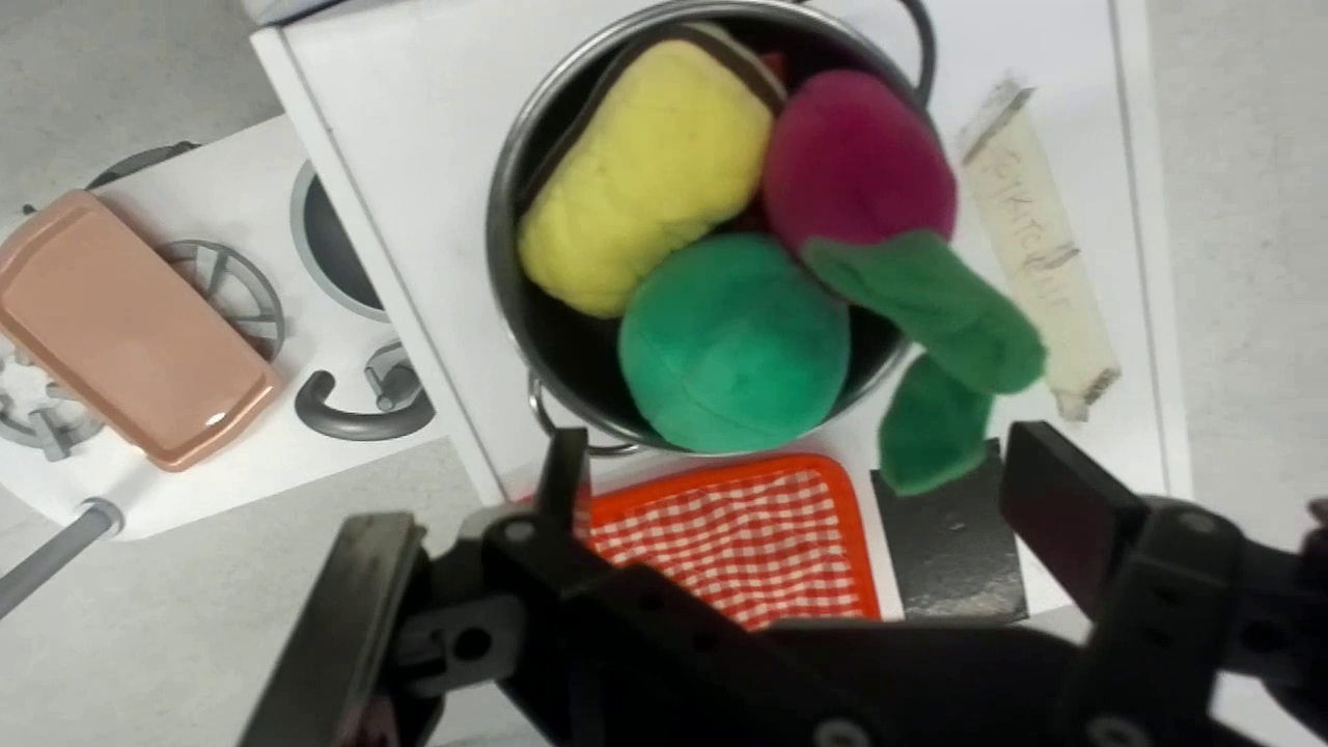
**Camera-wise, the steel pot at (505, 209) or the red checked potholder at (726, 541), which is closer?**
The steel pot

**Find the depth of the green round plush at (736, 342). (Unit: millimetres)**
About 182 mm

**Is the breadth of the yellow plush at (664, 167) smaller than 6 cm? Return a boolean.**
True

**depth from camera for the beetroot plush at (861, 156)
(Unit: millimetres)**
About 169 mm

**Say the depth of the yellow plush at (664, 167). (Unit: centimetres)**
About 18.8 cm

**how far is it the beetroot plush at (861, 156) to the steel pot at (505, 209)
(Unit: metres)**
About 0.091 m

